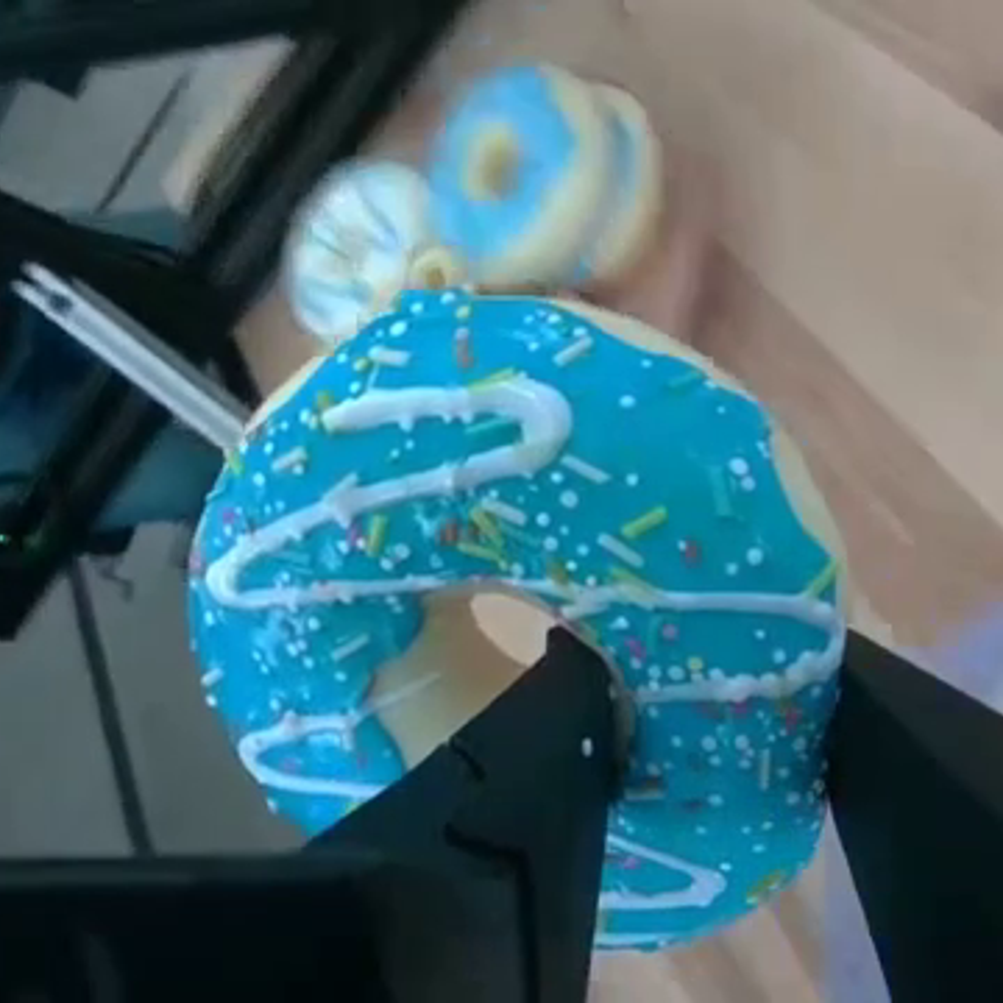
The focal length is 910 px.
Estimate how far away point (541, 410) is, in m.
0.087
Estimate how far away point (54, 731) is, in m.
2.024
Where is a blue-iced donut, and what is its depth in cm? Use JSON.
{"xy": [508, 449], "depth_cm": 8.7}
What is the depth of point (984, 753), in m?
0.073
